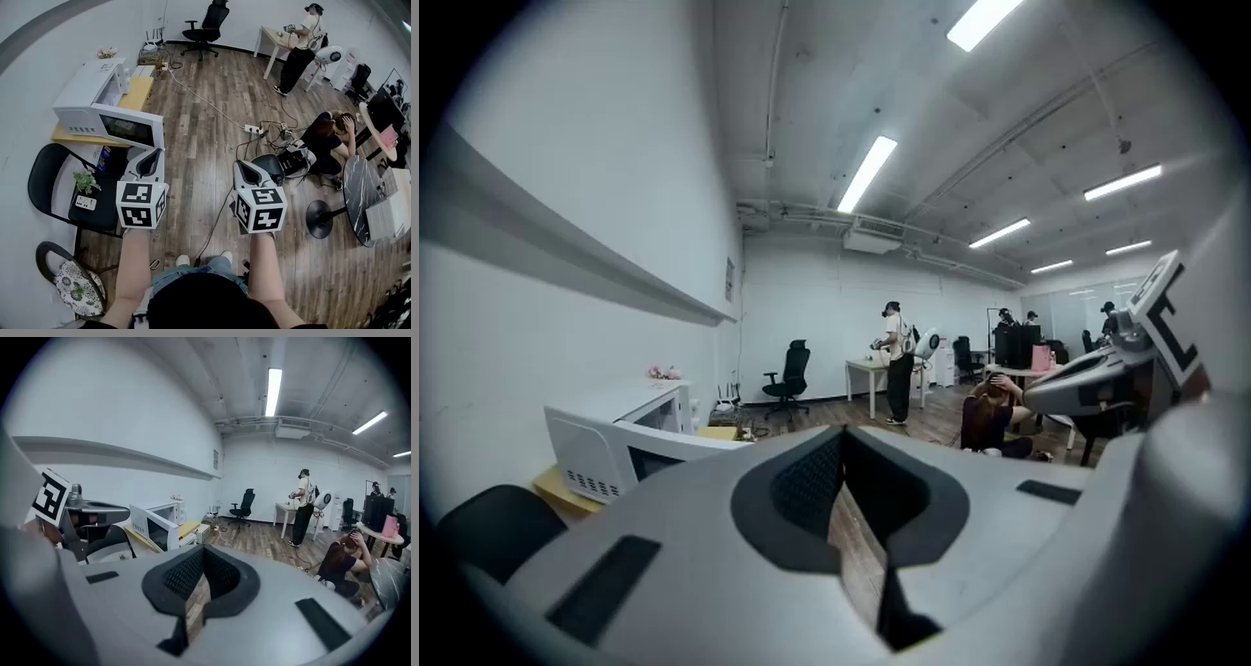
**How far from the camera would you say pixel (727, 221) is, in feet? Just the number.**
6.6

**Judging from the image, how far is pixel (745, 272) from pixel (704, 269), in feet? Just the number.**
5.9

**is pixel (921, 411) further away than 5 ft from cam
(yes/no)**
Yes.

**Is the distance from the camera to pixel (745, 272) smaller than the distance from the camera to pixel (960, 415)? (yes/no)**
No.

**What's the camera depth reading for pixel (834, 293), in feet? Just the number.**
11.9

**Quick check: how far is pixel (921, 411) from pixel (727, 221), in feet? Just the number.**
12.3

**Roughly how far is pixel (834, 293) from pixel (760, 293) in the actual scene, in feet? Just the number.**
4.4

**Assess if pixel (704, 269) is at a larger distance from the camera than pixel (760, 293). (yes/no)**
No.

